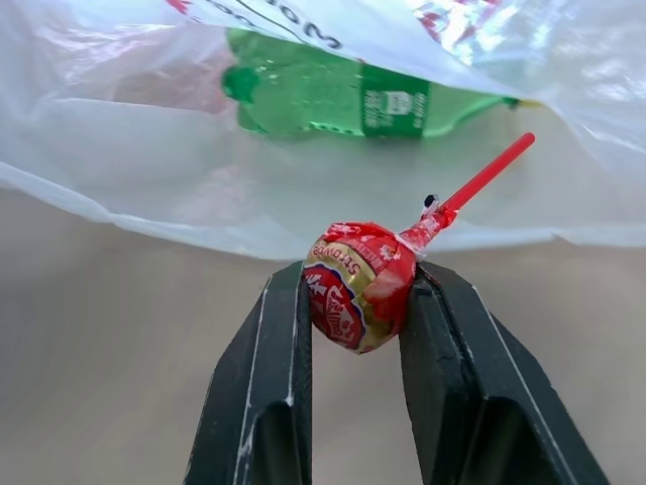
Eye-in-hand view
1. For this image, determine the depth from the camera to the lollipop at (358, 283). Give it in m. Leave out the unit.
0.080
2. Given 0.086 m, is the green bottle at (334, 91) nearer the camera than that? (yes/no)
no
